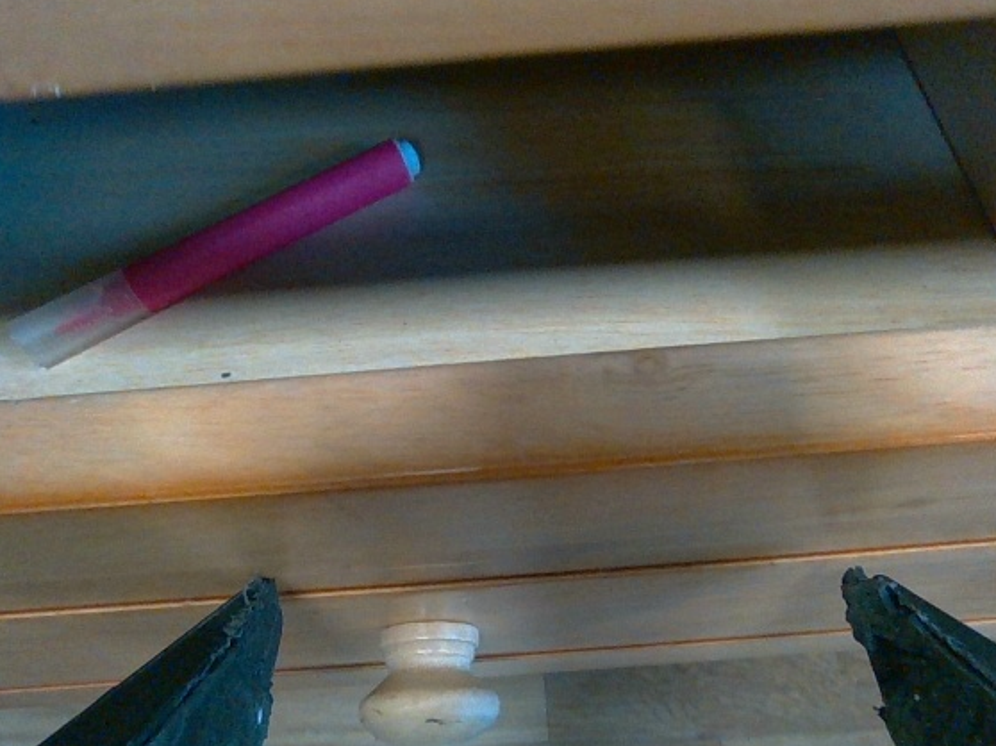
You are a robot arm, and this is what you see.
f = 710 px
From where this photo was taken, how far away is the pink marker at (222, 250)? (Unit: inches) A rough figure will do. 8 in or so.
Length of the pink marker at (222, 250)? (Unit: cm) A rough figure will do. Roughly 13 cm.
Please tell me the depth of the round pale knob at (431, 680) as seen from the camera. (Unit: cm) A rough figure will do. The round pale knob at (431, 680) sits about 11 cm away.
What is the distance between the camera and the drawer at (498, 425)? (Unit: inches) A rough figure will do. That's 3 in.
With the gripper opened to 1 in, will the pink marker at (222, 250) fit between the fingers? yes
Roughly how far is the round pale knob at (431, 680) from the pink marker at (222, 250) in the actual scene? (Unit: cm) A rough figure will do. About 15 cm.
